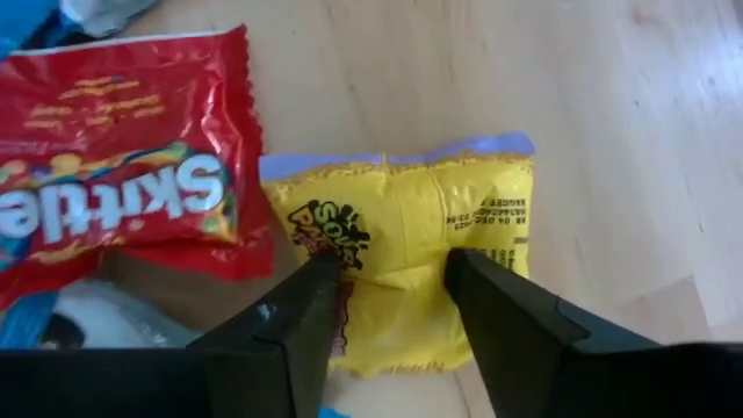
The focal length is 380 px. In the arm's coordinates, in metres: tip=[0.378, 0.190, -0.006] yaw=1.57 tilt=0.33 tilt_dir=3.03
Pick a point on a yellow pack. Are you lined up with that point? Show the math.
Yellow pack: pixel (405, 251)
Spot straight below the gripper: (405, 270)
Offset right in the image ≈ -0.002 m
Offset up in the image ≈ 0.008 m
Image right, in the arm's axes = (cos(yaw), sin(yaw)) = (cos(1.57), sin(1.57)) = (0.001, 1.000)
Image up, in the arm's axes = (-sin(yaw), cos(yaw)) = (-1.000, 0.001)
Move = offset right * image right + offset up * image up = -0.002 * (0.001, 1.000) + 0.008 * (-1.000, 0.001) = (-0.008, -0.002) m
Goal = tip + move = (0.378, 0.190) + (-0.008, -0.002) = (0.370, 0.188) m
Distance to move = sqrt((-0.008)^2 + (-0.002)^2) = 0.008 m
Lined up (within 0.02 m)? 0.008 < 0.02, so yes
